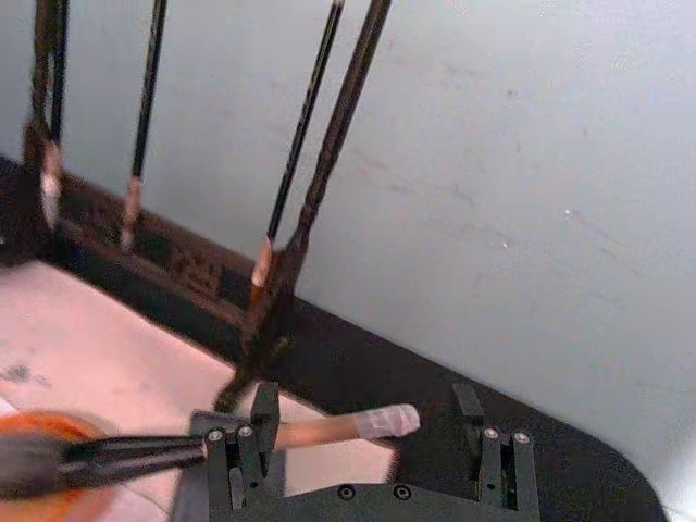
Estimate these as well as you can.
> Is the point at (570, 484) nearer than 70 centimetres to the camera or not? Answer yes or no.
Yes.
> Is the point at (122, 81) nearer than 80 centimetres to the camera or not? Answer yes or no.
Yes.
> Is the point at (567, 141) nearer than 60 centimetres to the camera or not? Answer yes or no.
Yes.
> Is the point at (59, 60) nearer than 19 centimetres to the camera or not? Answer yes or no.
No.
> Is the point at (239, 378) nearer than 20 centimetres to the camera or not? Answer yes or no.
No.
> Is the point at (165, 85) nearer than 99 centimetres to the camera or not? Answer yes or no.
Yes.
